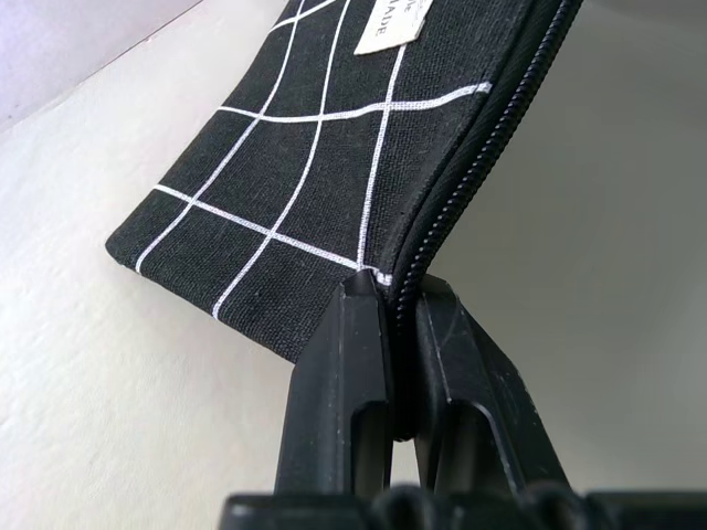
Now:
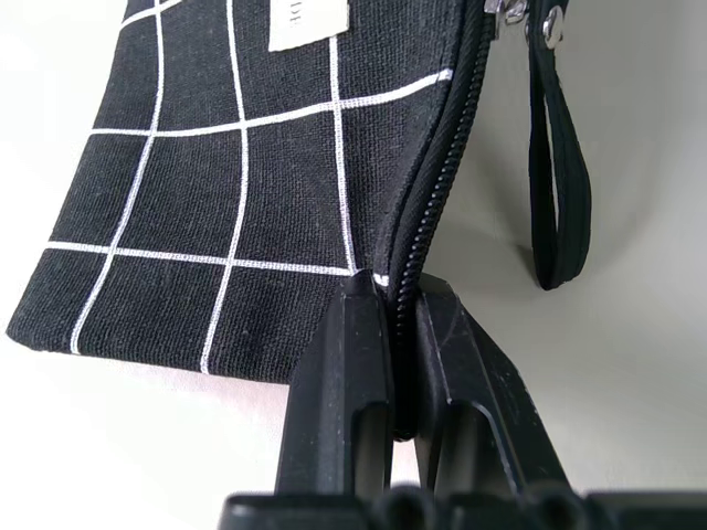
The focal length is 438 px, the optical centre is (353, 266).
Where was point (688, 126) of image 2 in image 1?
out of view
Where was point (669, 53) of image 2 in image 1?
out of view
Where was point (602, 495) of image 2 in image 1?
on the gripper
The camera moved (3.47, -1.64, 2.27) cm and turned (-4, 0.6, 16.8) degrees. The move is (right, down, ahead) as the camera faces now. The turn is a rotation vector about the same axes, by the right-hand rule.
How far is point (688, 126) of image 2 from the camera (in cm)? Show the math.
Same point in image 1: out of view, so can't triangulate
Depth by eye ~ 12.1 cm
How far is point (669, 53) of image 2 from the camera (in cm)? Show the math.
Same point in image 1: out of view, so can't triangulate
Depth by eye ~ 12.5 cm
